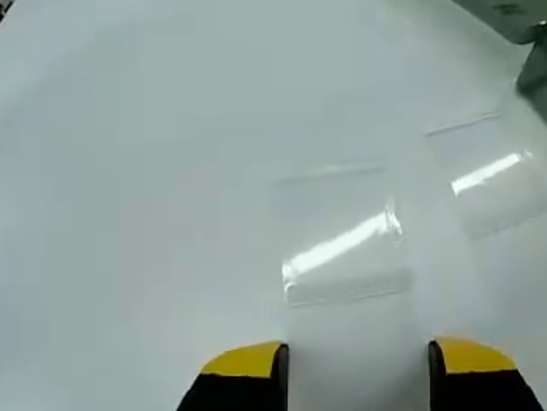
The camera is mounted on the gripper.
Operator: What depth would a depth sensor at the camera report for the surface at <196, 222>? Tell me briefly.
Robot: It's 15.8 cm away.
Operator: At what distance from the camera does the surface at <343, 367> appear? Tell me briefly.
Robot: 11.8 cm.
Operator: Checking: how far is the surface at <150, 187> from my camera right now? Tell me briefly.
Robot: The surface at <150, 187> sits about 17.3 cm away.
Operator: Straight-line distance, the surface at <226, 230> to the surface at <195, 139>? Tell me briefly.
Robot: My estimate is 5.7 cm.
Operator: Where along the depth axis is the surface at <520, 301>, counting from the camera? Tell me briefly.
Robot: Depth: 10.7 cm.
